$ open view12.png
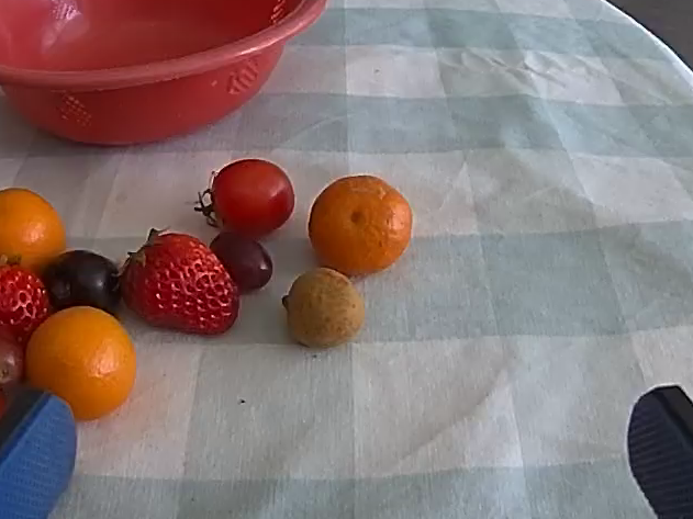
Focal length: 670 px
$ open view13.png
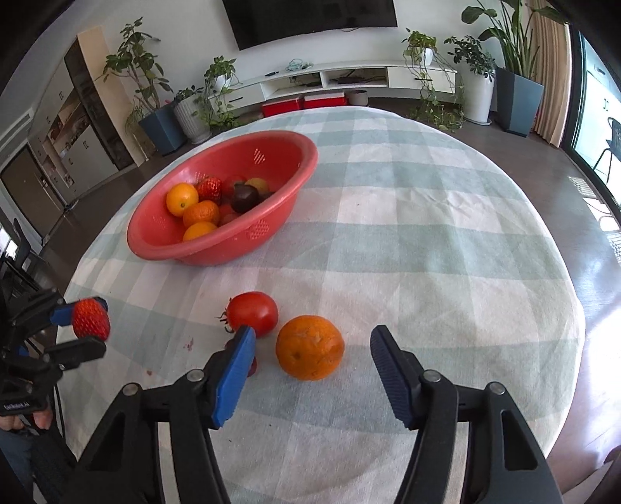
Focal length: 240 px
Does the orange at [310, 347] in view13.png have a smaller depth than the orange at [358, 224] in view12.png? yes
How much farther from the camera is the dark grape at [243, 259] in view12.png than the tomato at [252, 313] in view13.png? 10.2 cm
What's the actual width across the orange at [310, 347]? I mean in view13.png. 3.7 cm
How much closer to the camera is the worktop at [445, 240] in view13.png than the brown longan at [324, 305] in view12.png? 5.0 cm
